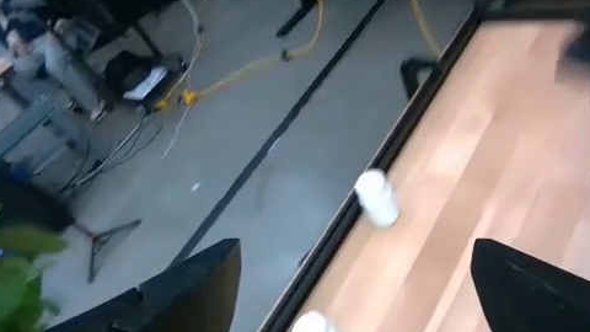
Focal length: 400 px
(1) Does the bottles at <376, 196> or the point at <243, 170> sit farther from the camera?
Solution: the point at <243, 170>
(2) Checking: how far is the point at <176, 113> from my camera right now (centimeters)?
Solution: approx. 290.3 cm
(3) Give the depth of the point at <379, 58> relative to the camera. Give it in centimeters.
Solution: approx. 231.9 cm
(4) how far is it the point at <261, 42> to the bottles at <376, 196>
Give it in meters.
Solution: approx. 2.825 m
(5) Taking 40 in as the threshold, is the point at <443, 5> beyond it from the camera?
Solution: yes
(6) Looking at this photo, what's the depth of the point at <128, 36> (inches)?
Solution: approx. 155.5 in
